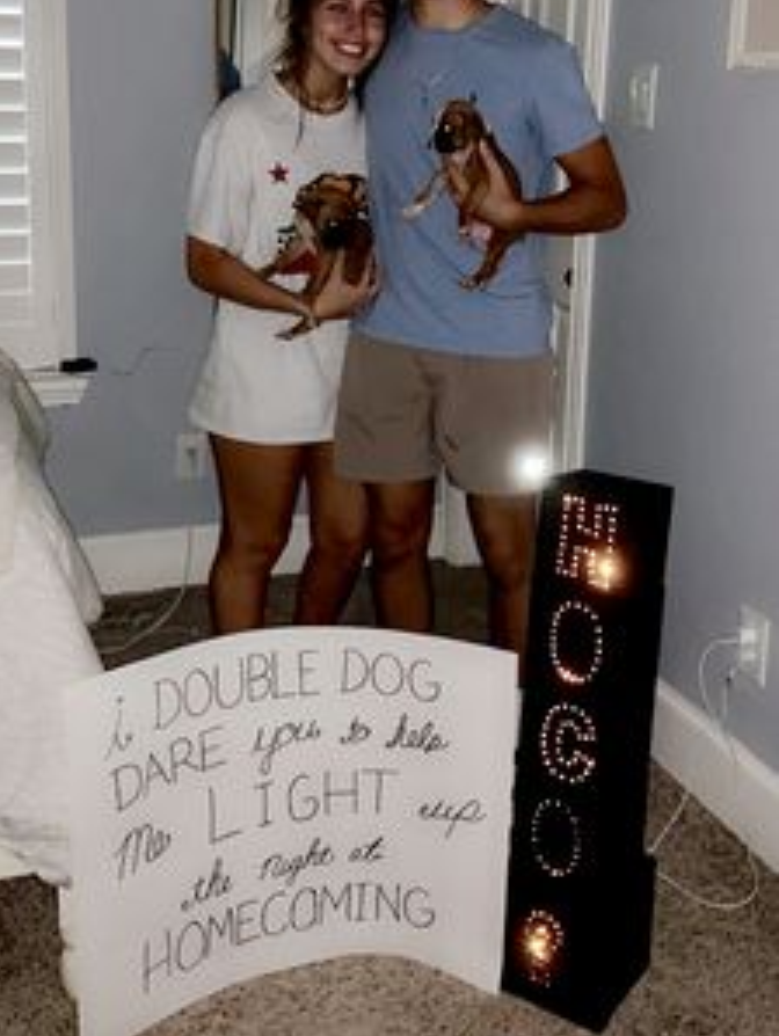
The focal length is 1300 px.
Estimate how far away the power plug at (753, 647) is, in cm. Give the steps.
Endpoints: (754, 609), (753, 682)
True span: about 12.2 cm
Apparent span = sqrt((754 - 753)^2 + (682 - 609)^2) = 73 px
Distance = focal length * true span / apparent span = 1300 * 12.2 / 73 = 217.3 cm
